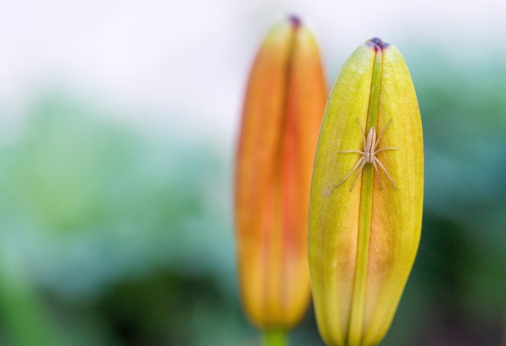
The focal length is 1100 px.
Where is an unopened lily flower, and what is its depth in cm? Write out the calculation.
Location: (278, 177)
Edge pixels: (268, 331), (293, 17)
Size in the image = sqrt((293 - 268)^2 + (331 - 17)^2) = 315 px
Real size ≈ 7.3 cm
Distance = focal length * real size / size in the image = 1100 * 7.3 / 315 = 25.5 cm
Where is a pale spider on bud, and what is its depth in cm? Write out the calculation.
Location: (368, 156)
Edge pixels: (350, 191), (390, 119)
Size in the image = sqrt((390 - 350)^2 + (191 - 119)^2) = 82 px
Real size ≈ 1.6 cm
Distance = focal length * real size / size in the image = 1100 * 1.6 / 82 = 21.5 cm
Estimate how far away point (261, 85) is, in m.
0.245
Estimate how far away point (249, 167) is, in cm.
25.1
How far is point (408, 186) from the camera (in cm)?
21.6
